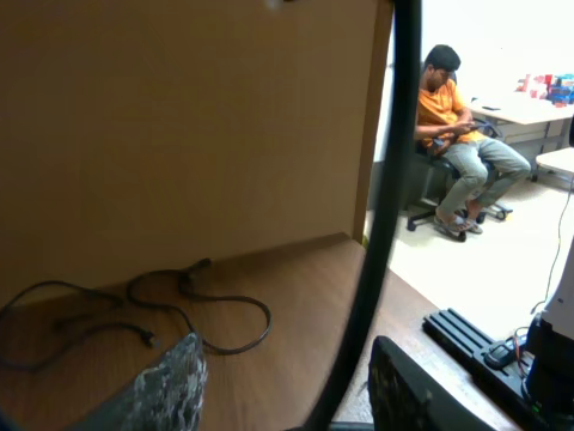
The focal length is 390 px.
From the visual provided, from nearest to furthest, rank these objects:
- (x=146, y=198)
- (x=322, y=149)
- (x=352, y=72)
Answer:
(x=146, y=198) < (x=352, y=72) < (x=322, y=149)

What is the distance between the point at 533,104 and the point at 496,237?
1.150m

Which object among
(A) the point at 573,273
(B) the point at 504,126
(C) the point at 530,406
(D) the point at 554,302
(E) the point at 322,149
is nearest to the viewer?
(A) the point at 573,273

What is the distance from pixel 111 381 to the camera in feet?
1.839

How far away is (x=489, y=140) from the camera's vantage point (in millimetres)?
2531

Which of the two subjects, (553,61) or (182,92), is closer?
(182,92)

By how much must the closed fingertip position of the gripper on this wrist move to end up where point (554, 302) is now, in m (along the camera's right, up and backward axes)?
(0.287, -0.060, -0.314)

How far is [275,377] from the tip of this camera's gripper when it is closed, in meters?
0.509

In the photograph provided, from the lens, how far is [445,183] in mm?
2973

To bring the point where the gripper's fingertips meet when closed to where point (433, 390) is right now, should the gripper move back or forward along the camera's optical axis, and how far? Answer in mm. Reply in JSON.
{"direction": "back", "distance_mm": 29}

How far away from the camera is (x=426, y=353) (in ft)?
1.965

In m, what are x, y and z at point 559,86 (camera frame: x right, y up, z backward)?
(2.164, 1.023, -3.021)

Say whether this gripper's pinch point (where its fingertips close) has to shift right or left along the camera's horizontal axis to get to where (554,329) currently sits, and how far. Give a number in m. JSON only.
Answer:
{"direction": "right", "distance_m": 0.296}

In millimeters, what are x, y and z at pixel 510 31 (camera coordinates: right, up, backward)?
(1699, 1399, -2902)

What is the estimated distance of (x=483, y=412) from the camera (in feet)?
1.655

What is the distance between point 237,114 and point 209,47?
0.125 meters

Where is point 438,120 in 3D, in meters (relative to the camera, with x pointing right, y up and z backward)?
(1.000, 0.629, -2.543)

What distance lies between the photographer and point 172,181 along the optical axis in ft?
2.426

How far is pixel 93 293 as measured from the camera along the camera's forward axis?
2.435 ft

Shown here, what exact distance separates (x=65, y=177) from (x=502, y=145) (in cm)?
259.7

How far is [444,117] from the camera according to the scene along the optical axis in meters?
2.538

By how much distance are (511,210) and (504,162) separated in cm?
76.0

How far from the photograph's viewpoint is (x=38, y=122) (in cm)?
61.6

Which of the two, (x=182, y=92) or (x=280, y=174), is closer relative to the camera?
(x=182, y=92)

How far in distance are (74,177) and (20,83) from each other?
0.163 metres

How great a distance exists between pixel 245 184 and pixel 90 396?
1.483 feet

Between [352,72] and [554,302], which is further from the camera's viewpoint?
[352,72]
